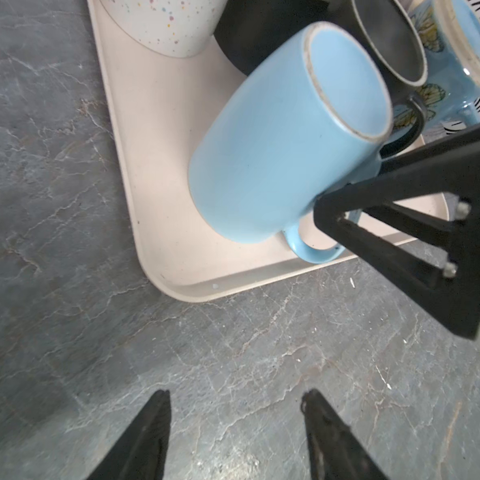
(1) If this image loads line by line from the top down, which of the deeper blue mug seen at 296,136 or the black mug seen at 258,22 appears on screen first?
Solution: the black mug
(2) Suppose the deeper blue mug seen at 296,136 gets packed so it sits right over the handle seen at 415,129. In the photo, does the deeper blue mug seen at 296,136 move right or left?
Solution: right
(3) If the handle seen at 415,129 were shoved to the left across the picture, would it head toward the edge or the middle?
Solution: the middle
(4) Should a person facing the camera turn left to look at the beige tray seen at 166,95?
Solution: no
